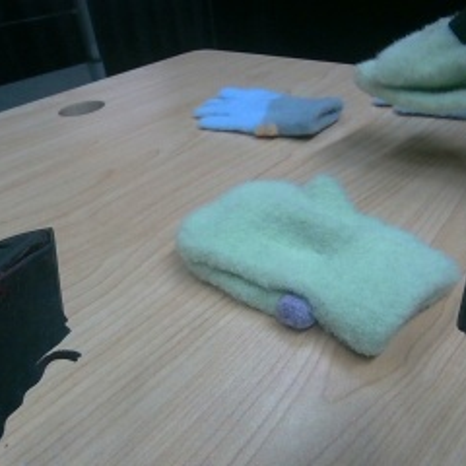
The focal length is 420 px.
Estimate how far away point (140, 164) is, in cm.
31.5
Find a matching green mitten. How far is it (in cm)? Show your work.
Pixel: (313, 257)
Opposite edges: (214, 200), (418, 313)
Size in the image = √((418 − 214)² + (313 − 200)²) = 233 px
Actual size ≈ 10.3 cm
Distance from the camera = focal length × actual size ÷ size in the image = 420 × 10.3 ÷ 233 = 18.6 cm
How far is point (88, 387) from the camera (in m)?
0.157
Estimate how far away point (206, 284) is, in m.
0.198
